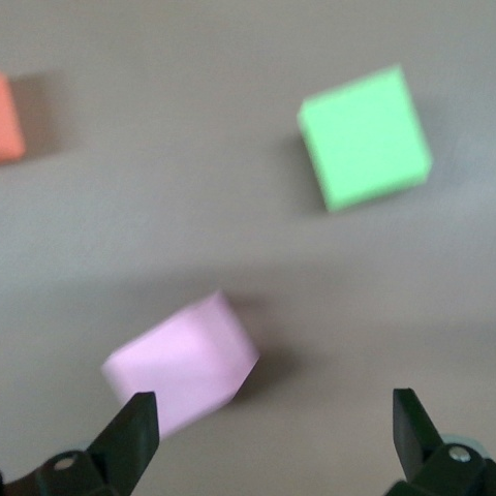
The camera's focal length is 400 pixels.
The jaws are nearer to one of the green block seen at (361,129) and the purple block seen at (195,359), namely the purple block.
